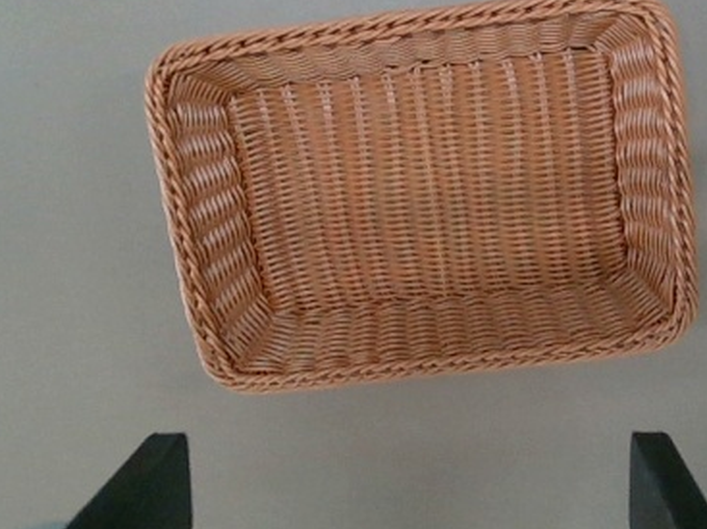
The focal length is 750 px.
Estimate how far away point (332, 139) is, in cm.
53.4
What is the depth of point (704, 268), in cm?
54.9
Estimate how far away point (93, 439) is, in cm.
57.5
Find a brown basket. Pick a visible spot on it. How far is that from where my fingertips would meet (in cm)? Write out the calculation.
Where the fingertips would meet: pixel (411, 449), depth ~ 16.4 cm
Brown basket: pixel (438, 189), depth ~ 54.0 cm
Forward = object depth - fingertip depth = 54.0 - 16.4 = 37.6 cm
Right of the fingertips ~ -0.4 cm
Down from the fingertips ~ -4.7 cm
Straight-line distance = sqrt(forward**2 + right**2 + down**2) = sqrt(37.6**2 + (-0.4)**2 + (-4.7)**2) = 37.9 cm
